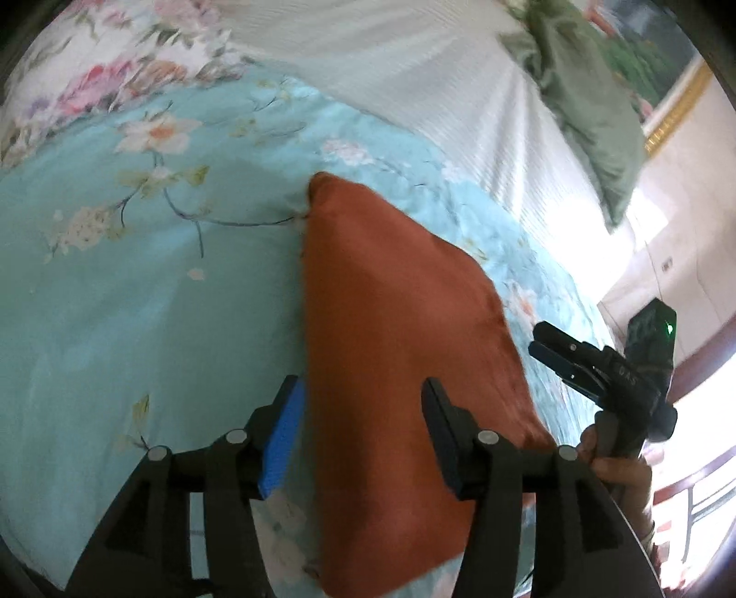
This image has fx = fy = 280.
Of the two, point (480, 232) and point (404, 465), which is closest to the camera? Tell me briefly. Answer: Comparing point (480, 232) with point (404, 465), the nearer to the camera is point (404, 465).
Of the two, point (316, 287) and point (378, 227), which is closest to the camera? Tell me briefly. Answer: Comparing point (316, 287) with point (378, 227), the nearer to the camera is point (316, 287).
Of the two, point (570, 178) and point (412, 402), which is closest to the camera? Tell me briefly. Answer: Comparing point (570, 178) with point (412, 402), the nearer to the camera is point (412, 402).
is the camera less than 38 cm away from point (253, 138)
True or false? Answer: True.
